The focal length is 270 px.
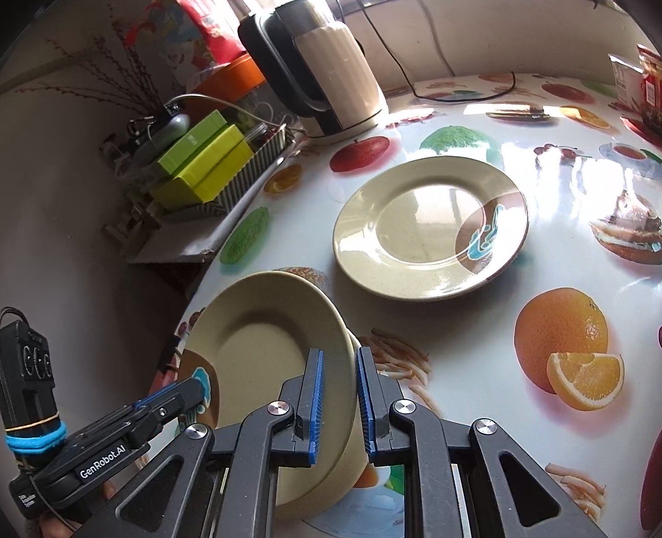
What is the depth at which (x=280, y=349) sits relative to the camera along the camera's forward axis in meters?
0.151

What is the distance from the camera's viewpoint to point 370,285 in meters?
0.163

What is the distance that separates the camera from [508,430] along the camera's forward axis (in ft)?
0.302

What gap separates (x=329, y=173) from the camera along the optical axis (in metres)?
0.316

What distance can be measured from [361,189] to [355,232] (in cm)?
5.0

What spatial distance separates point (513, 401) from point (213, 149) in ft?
1.663

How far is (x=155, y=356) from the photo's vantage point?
2.831ft

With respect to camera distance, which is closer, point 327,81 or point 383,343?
point 383,343

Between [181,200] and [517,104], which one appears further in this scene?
[181,200]

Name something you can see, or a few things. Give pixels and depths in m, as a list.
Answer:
- cream electric kettle (332, 79): 0.296 m
- fruit-print table (487, 339): 0.126 m

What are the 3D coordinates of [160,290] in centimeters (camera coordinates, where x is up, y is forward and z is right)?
(-7.4, 89.3, -67.1)

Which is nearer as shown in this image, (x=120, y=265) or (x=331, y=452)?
(x=331, y=452)

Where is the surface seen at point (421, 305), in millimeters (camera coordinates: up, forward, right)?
(-22, 160, 57)

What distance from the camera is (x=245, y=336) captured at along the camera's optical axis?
170 mm

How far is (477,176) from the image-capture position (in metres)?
0.181

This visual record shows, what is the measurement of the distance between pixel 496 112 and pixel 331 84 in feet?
0.730

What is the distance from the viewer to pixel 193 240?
0.427 m

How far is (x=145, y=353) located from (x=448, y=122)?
3.795 feet
